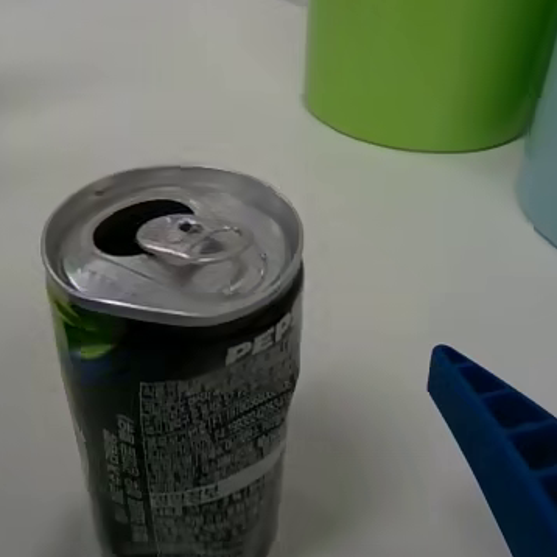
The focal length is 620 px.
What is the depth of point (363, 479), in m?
0.19
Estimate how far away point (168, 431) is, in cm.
11.9
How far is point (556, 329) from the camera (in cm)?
24.2
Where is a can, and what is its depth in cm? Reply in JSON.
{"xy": [178, 381], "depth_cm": 11.1}
